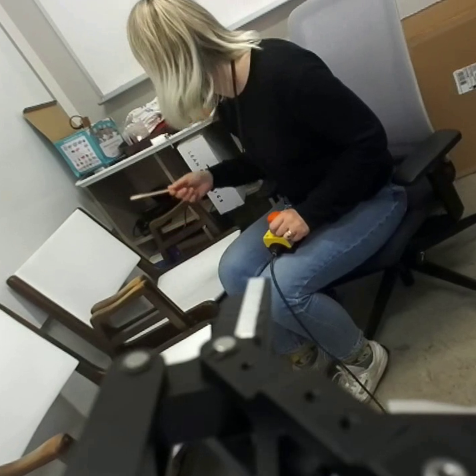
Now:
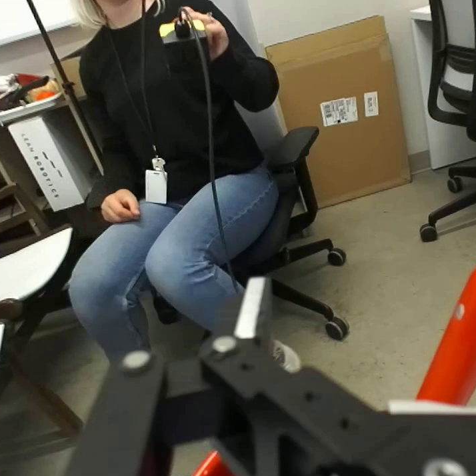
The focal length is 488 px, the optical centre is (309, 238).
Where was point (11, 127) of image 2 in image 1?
[179, 147]
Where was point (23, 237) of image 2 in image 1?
[195, 237]
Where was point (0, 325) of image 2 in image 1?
[208, 325]
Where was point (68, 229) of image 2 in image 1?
[236, 232]
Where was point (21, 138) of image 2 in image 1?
[188, 155]
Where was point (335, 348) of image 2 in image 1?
out of view
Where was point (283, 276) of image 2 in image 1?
[434, 253]
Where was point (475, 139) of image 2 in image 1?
out of view
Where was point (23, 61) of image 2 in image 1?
hidden
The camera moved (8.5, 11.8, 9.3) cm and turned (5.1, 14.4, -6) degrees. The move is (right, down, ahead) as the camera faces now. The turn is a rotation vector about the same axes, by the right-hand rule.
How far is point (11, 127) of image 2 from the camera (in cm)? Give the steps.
Same point in image 1: (179, 147)
Lens distortion: small
Without the rotation = (179, 147) rotated by (-5.1, -14.4, 6) degrees = (48, 163)
Parallax in x = 48 - 11 = 37 px
Pixels from centre = 48 - 309 = -261 px
Depth = (focal length · move right - pixels from centre · move ahead) / parallax = (488 · 8.5 - (-261) · 9.3) / 37 = (4148 - (-2427.3)) / 37 = 6575.3 / 37 = 177.7 cm
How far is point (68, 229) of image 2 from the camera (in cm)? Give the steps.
Same point in image 1: (236, 232)
Lens distortion: small
Without the rotation = (236, 232) rotated by (-5.1, -14.4, 6) degrees = (101, 262)
Parallax in x = 101 - 68 = 33 px
Pixels from centre = 101 - 309 = -208 px
Depth = (focal length · move right - pixels from centre · move ahead) / parallax = (488 · 8.5 - (-208) · 9.3) / 33 = (4148 - (-1934.4)) / 33 = 6082.4 / 33 = 184.3 cm
